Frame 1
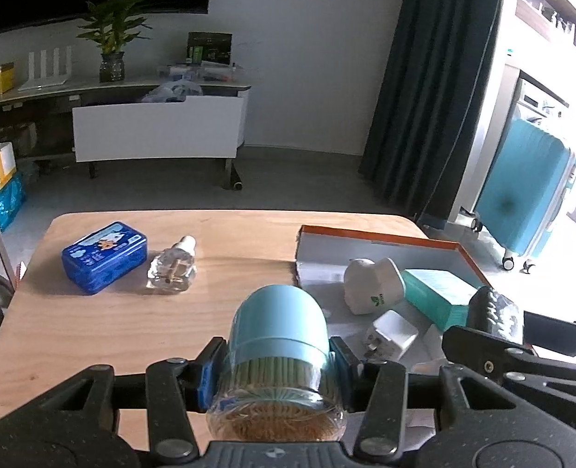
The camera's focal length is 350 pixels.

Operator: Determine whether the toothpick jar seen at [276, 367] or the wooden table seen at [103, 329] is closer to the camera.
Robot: The toothpick jar
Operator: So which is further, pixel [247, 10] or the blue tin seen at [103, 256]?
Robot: Pixel [247, 10]
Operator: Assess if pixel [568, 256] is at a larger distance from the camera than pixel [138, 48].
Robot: Yes
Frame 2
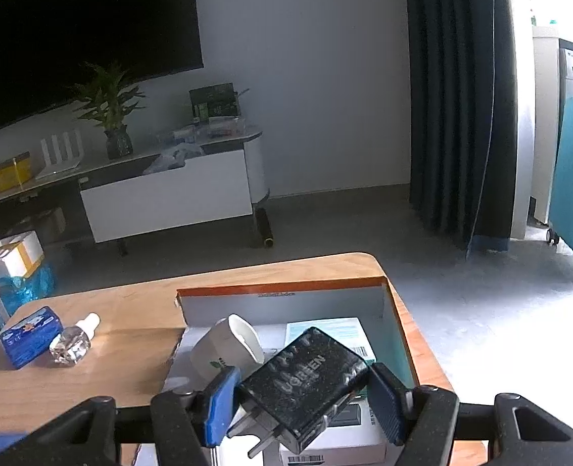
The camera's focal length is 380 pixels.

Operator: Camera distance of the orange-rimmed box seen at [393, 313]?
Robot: 0.32 meters
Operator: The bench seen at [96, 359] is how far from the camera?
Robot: 0.36 meters
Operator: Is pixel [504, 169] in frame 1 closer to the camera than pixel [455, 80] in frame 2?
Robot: No
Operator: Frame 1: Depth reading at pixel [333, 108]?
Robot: 1.62 meters
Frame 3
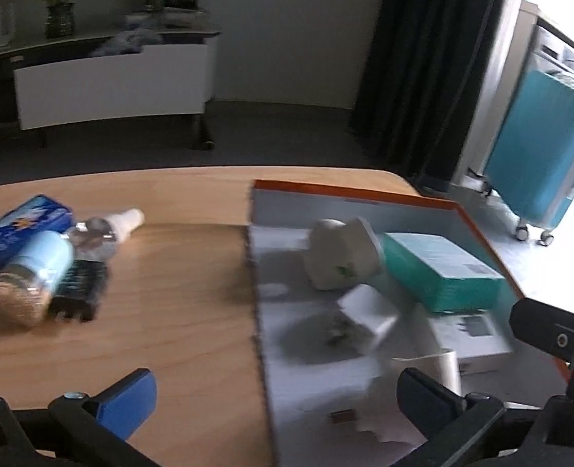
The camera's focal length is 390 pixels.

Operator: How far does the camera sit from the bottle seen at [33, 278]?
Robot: 0.22 meters
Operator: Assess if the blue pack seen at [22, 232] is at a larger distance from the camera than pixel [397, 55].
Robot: No
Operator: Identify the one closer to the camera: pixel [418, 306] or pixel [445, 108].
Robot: Pixel [418, 306]
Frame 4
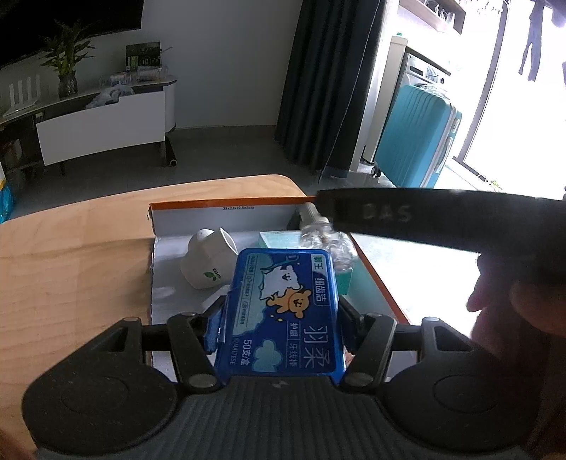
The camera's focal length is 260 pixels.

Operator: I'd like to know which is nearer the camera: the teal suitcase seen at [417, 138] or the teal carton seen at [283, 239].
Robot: The teal carton
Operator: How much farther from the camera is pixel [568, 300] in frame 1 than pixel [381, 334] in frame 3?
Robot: 0.92 meters
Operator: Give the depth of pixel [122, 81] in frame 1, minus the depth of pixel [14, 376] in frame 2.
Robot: 0.76 meters
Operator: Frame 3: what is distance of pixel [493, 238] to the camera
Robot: 1.21 meters
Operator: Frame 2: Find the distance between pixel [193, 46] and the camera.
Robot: 1.36 meters
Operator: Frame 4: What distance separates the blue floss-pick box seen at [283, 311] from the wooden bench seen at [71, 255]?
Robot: 0.29 meters
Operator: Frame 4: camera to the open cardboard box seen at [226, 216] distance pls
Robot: 0.31 meters
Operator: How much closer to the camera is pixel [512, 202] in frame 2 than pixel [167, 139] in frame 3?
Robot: 0.22 meters
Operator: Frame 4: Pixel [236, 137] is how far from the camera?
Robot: 1.51 meters
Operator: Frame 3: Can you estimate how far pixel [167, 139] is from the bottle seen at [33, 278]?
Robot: 1.19 meters
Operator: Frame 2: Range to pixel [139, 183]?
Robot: 1.16 meters
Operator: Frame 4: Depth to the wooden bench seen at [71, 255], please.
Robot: 0.25 meters
